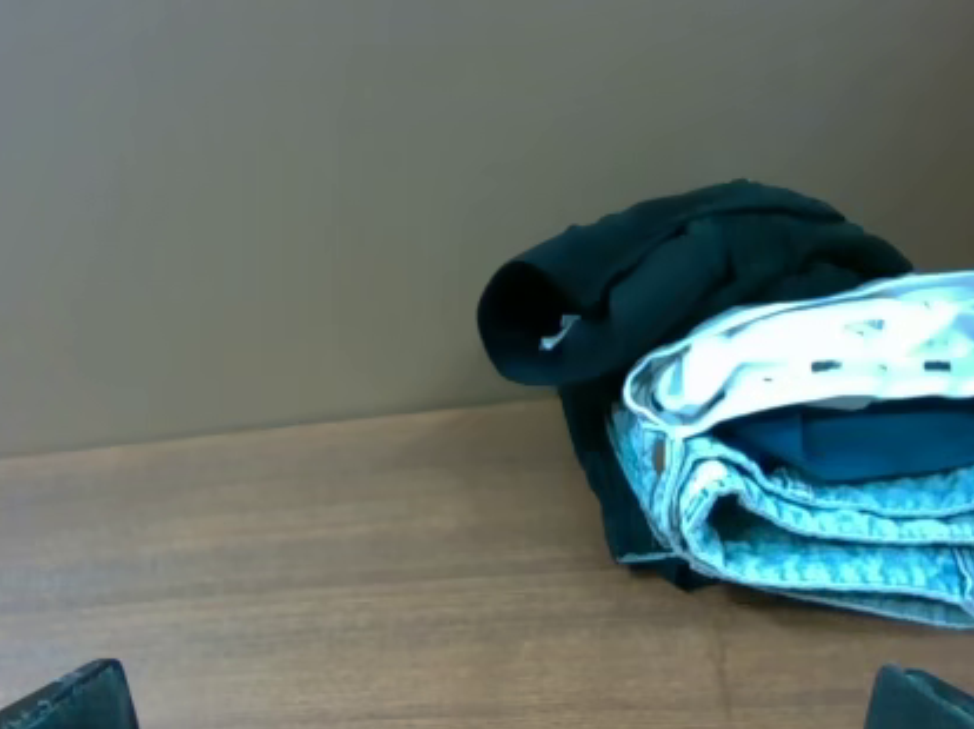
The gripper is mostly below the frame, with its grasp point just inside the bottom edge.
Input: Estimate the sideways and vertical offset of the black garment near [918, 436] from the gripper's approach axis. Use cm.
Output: It's 18.3 cm right and 8.0 cm down.
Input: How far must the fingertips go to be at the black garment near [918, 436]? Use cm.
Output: About 31.5 cm from the black garment near [918, 436].
